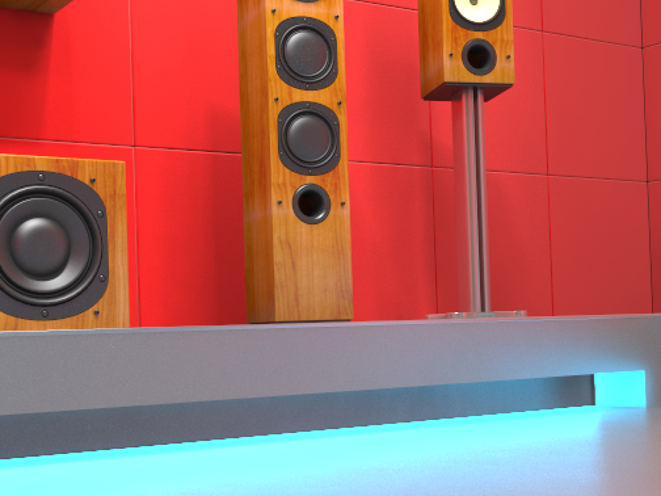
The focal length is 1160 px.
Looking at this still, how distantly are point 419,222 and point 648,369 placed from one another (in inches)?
36.8

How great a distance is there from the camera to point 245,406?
2.66 m

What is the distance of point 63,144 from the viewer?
3105mm

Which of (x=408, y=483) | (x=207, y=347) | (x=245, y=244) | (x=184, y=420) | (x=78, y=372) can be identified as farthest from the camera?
(x=245, y=244)

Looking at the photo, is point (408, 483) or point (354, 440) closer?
point (408, 483)

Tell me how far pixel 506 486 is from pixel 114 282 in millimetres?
1139

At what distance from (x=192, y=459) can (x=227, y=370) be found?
0.27 metres

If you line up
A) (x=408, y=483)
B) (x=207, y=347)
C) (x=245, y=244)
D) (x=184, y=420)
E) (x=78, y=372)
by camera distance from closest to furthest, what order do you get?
(x=408, y=483), (x=78, y=372), (x=207, y=347), (x=184, y=420), (x=245, y=244)

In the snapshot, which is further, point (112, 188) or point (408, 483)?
point (112, 188)

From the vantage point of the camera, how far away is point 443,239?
147 inches

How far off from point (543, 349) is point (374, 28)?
1278 mm

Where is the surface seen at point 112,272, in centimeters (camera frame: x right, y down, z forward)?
(-46, 5, 250)

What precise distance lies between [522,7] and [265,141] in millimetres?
1497

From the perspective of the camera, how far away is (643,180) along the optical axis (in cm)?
424

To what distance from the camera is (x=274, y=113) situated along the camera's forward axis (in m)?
2.85

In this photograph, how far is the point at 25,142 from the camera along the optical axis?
3055mm

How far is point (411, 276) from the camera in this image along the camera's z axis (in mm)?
3656

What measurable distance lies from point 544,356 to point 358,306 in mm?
806

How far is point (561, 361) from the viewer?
9.55 feet

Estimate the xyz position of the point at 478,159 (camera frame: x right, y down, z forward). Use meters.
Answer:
(0.41, -0.24, 3.20)

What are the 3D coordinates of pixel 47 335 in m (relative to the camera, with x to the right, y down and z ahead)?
(-0.53, 0.17, 2.23)

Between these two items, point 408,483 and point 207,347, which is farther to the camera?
point 207,347

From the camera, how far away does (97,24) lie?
318cm
